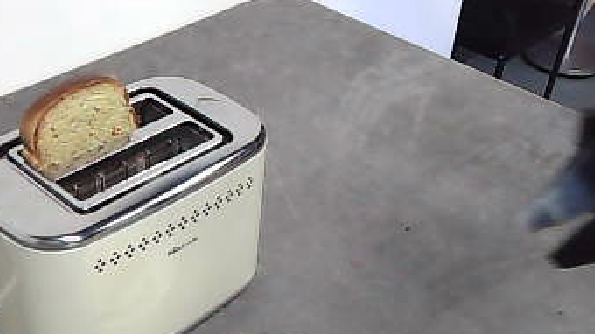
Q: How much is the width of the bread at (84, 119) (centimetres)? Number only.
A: 6.0
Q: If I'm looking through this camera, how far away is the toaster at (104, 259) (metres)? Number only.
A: 0.583
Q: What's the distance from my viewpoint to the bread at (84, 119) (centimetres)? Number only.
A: 63.8
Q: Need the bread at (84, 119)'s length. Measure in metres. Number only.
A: 0.095
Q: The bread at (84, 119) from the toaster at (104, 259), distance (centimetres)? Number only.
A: 12.7
